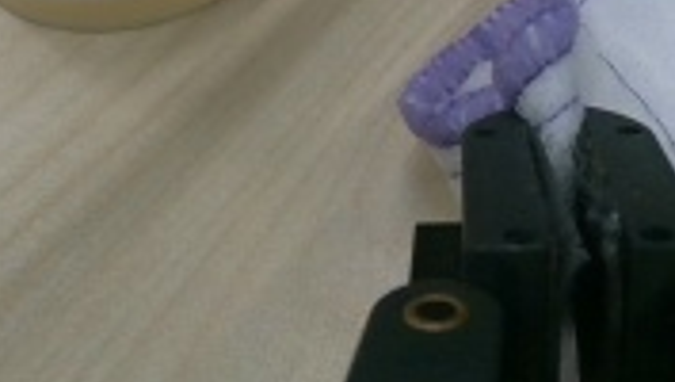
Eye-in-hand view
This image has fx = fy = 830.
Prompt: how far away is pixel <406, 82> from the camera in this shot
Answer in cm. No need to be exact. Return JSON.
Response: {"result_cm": 13}

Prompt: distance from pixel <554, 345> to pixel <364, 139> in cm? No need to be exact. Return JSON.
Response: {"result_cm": 6}

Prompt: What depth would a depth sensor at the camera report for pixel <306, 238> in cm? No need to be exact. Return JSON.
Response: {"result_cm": 13}

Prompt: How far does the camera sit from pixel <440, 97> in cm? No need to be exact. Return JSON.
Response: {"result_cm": 12}

